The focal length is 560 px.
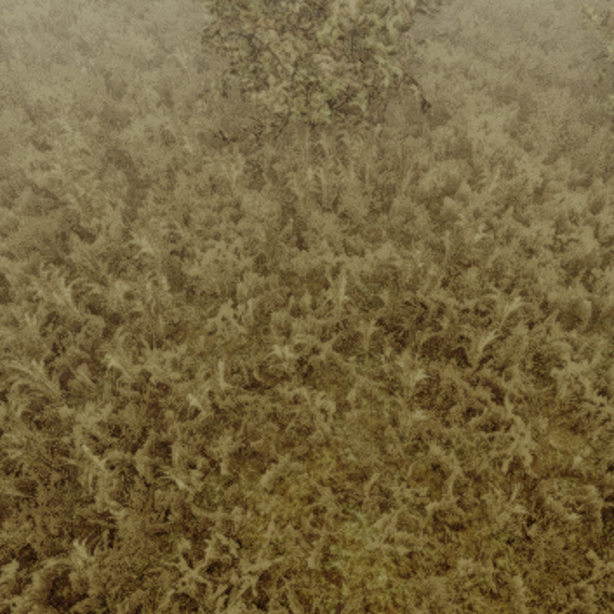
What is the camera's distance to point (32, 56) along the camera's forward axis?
8267 mm

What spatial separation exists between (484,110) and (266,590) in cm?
601

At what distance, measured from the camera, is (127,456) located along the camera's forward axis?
523 centimetres

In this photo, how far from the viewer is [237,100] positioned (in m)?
7.51

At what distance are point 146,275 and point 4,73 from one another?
13.5 feet

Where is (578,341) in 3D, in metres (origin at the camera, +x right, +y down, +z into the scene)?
(2.78, 0.35, 5.37)

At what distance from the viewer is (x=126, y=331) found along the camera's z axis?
5917mm

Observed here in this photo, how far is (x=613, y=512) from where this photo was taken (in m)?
4.76

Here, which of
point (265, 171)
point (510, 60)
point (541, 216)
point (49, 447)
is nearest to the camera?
point (49, 447)

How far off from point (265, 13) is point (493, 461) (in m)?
5.00

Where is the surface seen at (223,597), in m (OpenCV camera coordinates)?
(-0.59, 2.21, 4.62)

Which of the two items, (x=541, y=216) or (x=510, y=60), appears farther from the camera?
(x=510, y=60)

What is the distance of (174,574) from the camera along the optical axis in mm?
4602

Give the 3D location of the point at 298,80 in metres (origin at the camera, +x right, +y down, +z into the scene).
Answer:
(-0.06, -2.35, 5.65)

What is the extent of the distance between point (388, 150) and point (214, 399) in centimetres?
374

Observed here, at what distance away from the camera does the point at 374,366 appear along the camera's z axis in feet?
18.7

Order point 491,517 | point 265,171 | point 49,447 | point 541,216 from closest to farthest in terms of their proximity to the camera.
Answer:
point 491,517, point 49,447, point 541,216, point 265,171

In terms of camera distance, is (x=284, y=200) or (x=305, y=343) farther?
(x=284, y=200)

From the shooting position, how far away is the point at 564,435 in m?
5.15

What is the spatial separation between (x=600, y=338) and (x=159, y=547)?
15.1 ft

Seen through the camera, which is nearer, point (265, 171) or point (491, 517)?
point (491, 517)

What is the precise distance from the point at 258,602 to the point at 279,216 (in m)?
3.94

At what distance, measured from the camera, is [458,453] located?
517 cm
